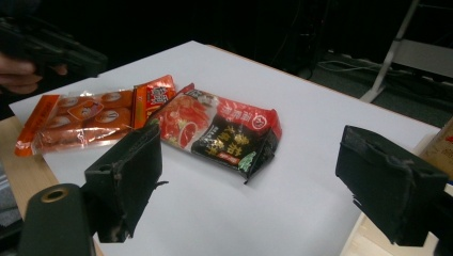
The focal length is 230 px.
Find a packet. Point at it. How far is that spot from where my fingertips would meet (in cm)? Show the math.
Where the fingertips would meet: pixel (244, 141), depth ≈ 11.2 cm
Packet: pixel (219, 128), depth ≈ 38.1 cm
Ahead = object depth − fingertip depth = 38.1 − 11.2 = 26.9 cm
Right of the fingertips ≈ -1.9 cm
Down from the fingertips ≈ -0.5 cm
Total distance = √(ahead² + right² + down²) = √(26.9² + (-1.9)² + (-0.5)²) = 27.0 cm
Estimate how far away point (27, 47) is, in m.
0.27
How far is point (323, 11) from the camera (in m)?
1.52
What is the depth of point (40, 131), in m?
0.38
